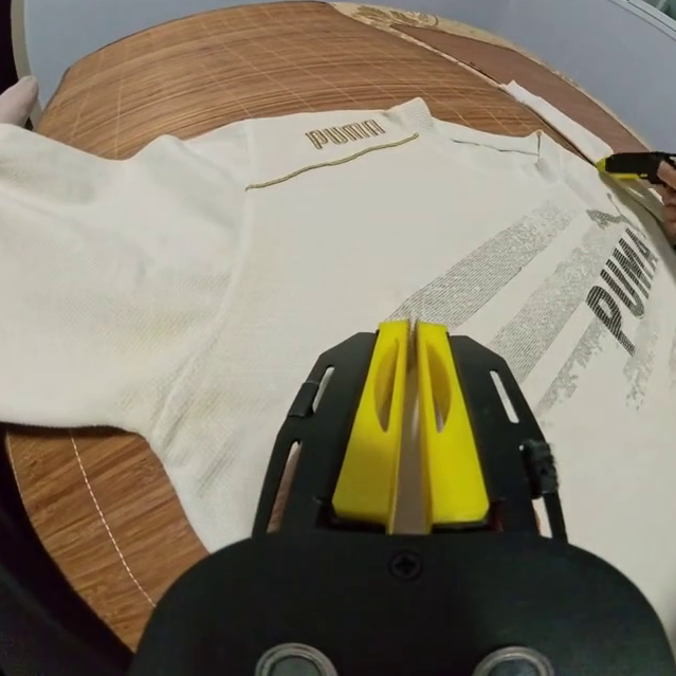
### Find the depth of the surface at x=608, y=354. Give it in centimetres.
Approximately 18.9 cm.

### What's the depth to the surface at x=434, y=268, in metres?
Approximately 0.208 m.

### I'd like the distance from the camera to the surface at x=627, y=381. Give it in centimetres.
Approximately 17.8 cm.

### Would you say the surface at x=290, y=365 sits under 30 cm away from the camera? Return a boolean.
True

